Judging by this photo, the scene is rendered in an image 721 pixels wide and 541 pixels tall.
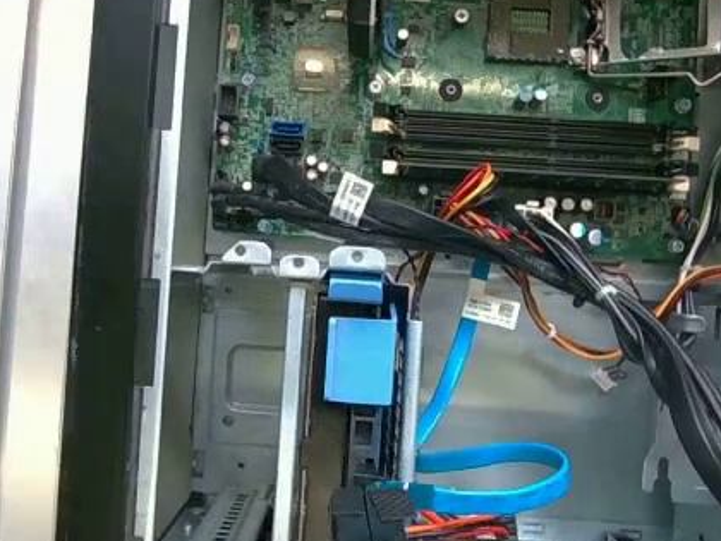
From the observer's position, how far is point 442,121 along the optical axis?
13.65 inches

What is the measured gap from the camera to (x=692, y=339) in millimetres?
325

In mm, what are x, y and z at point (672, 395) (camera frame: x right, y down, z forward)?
(118, 47, 264)

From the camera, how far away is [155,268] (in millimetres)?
201

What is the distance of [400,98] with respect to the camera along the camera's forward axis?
35.5 cm

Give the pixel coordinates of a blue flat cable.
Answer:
(502,500)

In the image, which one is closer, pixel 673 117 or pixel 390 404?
pixel 390 404

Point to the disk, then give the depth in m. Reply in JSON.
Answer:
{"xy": [359, 363], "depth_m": 0.212}

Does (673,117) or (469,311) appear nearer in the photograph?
(469,311)

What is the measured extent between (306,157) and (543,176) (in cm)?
11.8

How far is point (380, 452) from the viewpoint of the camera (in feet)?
0.718

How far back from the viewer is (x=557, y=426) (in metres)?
0.373

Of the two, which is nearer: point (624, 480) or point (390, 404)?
point (390, 404)

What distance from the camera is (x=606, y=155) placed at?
34.8cm

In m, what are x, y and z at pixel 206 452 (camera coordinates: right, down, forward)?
(-0.083, 0.099, 0.367)

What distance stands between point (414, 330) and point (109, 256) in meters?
0.098

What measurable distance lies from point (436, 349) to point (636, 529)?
14.2cm

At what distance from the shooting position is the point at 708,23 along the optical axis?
33.3 centimetres

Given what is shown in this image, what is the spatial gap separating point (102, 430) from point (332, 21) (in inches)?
9.68
